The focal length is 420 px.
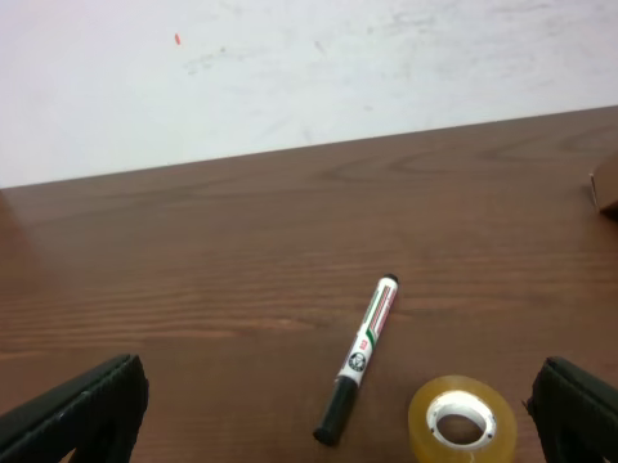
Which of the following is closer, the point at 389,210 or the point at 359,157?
the point at 389,210

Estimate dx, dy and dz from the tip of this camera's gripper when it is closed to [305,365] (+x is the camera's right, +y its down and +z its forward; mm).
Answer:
(-7, 59, 194)

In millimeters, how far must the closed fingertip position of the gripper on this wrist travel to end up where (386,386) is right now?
186

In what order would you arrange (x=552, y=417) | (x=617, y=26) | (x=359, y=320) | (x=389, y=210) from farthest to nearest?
1. (x=617, y=26)
2. (x=389, y=210)
3. (x=359, y=320)
4. (x=552, y=417)

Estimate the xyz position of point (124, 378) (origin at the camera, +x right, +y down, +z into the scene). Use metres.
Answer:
(-0.039, 0.032, 0.092)

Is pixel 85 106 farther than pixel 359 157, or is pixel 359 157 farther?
pixel 85 106

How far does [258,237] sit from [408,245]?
6.08 inches

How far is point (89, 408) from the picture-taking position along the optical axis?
7.9 cm

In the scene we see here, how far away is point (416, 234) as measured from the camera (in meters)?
0.39

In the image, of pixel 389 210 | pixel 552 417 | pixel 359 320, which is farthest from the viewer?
pixel 389 210

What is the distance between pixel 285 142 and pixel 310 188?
133 millimetres

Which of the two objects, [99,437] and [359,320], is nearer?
[99,437]

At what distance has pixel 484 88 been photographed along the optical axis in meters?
0.54

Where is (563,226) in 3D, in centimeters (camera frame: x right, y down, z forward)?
(22.8, -0.4, 36.0)

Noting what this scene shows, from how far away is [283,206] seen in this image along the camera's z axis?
48.1 cm

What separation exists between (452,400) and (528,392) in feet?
0.17

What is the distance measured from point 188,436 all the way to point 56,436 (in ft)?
0.71

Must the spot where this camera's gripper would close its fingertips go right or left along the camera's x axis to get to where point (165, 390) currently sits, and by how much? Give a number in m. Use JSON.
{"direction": "left", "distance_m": 0.104}

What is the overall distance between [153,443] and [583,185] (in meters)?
0.44

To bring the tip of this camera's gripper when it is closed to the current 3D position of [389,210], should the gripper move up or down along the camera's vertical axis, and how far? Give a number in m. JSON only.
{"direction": "up", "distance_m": 0.056}

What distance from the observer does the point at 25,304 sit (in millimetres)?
413

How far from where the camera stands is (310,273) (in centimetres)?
37.2

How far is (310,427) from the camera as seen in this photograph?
0.25 m

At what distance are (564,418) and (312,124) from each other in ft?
1.79

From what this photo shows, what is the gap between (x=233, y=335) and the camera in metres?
0.33

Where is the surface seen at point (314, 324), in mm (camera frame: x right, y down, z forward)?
(5, 71, 320)

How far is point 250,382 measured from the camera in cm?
28.7
